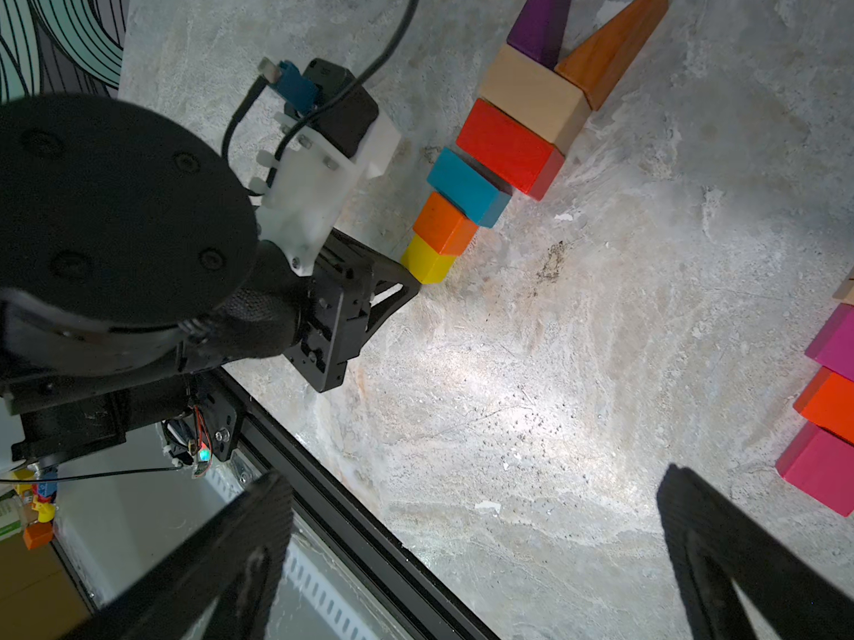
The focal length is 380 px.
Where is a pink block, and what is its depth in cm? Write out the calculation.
Pixel: (823, 466)
Opposite edges: (813, 497), (847, 443)
Size in the image = √((847 - 813)² + (497 - 443)²) = 64 px
True size ≈ 2.9 cm
Depth = focal length × true size / size in the image = 380 × 2.9 / 64 = 17.2 cm
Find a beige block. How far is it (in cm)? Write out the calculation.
Pixel: (524, 89)
Opposite edges: (491, 66), (582, 128)
Size in the image = √((582 - 491)² + (128 - 66)²) = 110 px
True size ≈ 6.4 cm
Depth = focal length × true size / size in the image = 380 × 6.4 / 110 = 22.1 cm
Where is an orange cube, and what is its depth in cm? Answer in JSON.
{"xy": [838, 405], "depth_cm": 18.0}
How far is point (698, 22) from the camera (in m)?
0.206
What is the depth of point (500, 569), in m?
0.273
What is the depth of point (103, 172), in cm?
10.3
